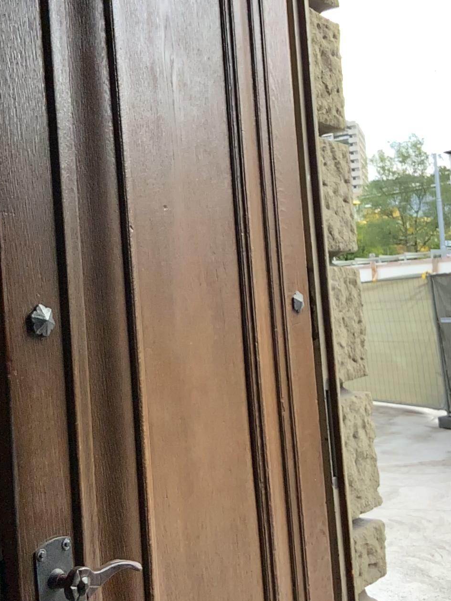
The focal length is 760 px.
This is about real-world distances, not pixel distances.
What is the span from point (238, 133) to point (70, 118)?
616 mm

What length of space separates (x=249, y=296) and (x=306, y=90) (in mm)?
796

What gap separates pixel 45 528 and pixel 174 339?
52 centimetres

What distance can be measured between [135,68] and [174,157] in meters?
0.22

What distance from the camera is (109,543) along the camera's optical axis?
1.52 meters

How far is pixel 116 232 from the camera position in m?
1.58

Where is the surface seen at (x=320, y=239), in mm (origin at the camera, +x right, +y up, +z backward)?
(327, 209, -2629)

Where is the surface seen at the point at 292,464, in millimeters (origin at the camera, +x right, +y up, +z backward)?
(180, -445, -2102)

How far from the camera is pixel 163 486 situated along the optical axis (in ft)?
5.47

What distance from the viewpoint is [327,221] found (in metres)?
3.05

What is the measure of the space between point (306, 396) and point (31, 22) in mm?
1253

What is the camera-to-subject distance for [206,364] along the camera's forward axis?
1835 mm

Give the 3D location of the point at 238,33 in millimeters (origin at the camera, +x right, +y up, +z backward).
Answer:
(35, 725, -2044)

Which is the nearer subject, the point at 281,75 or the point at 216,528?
the point at 216,528

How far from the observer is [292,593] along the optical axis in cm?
206

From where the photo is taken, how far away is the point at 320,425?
2259 mm

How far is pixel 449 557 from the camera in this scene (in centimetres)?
448

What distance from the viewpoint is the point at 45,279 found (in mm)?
1427

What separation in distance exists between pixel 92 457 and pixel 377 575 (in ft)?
10.2
